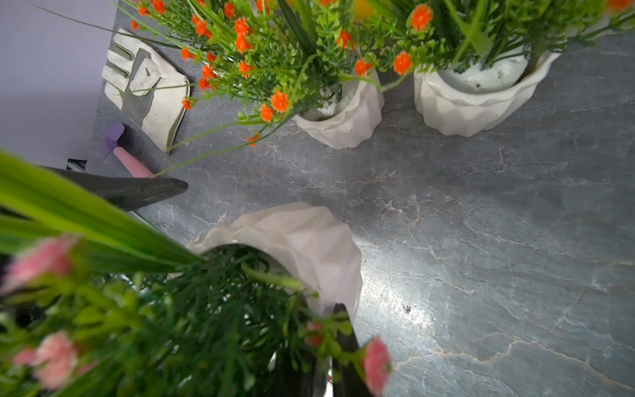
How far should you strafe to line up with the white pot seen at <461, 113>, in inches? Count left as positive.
-4.2

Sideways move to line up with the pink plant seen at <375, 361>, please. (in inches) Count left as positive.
-0.6

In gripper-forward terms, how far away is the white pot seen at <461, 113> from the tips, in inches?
4.5

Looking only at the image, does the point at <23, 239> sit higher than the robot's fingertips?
yes

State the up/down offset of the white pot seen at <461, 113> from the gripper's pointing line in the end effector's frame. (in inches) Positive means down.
-2.5

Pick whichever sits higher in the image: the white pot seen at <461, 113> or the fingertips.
the white pot seen at <461, 113>

